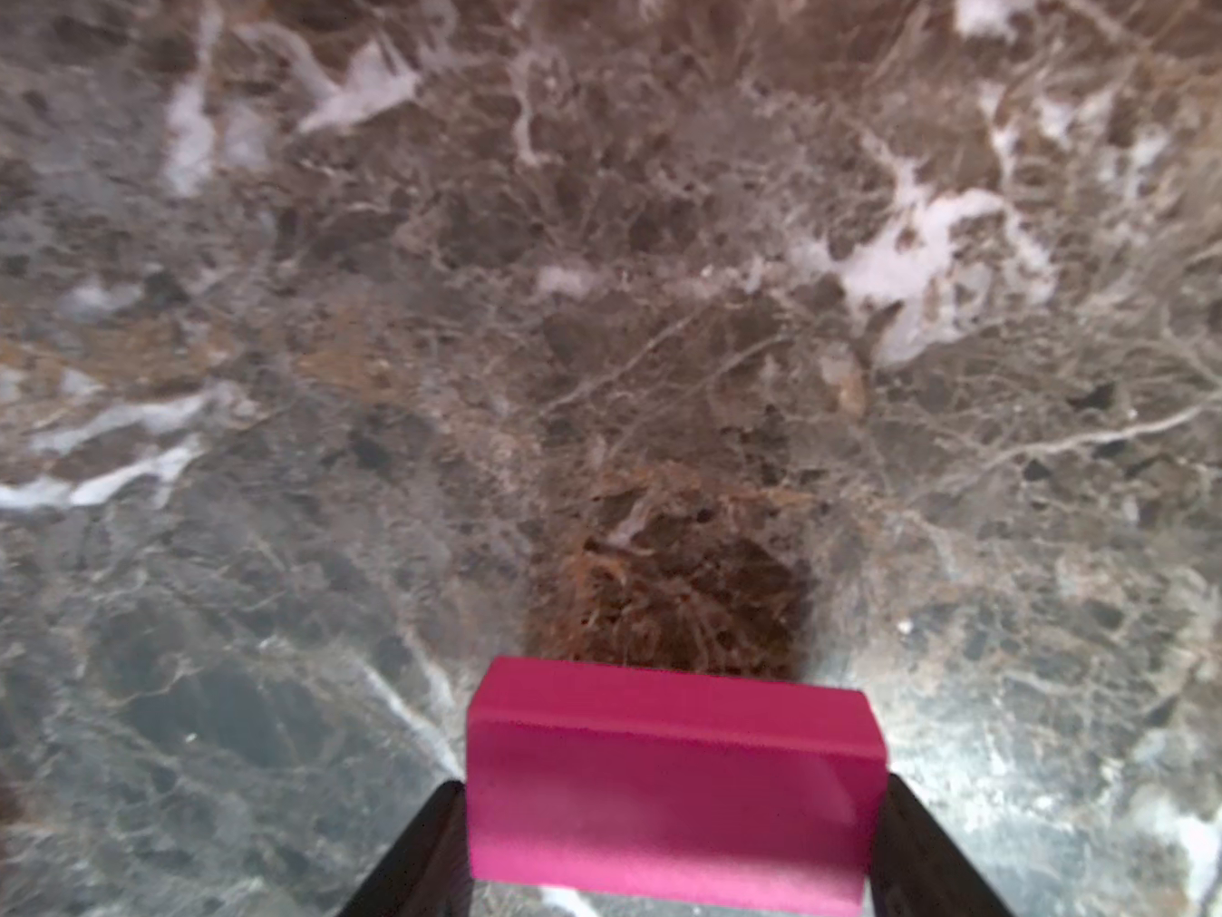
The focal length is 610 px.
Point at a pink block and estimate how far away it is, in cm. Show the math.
Pixel: (679, 786)
Edge pixels: (467, 765), (878, 806)
Size in the image = √((878 − 467)² + (806 − 765)²) = 413 px
Real size ≈ 5.9 cm
Distance from the camera = focal length × real size ÷ size in the image = 610 × 5.9 ÷ 413 = 8.7 cm
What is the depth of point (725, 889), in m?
0.090
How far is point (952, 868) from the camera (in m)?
0.073
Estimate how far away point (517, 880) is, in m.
0.092
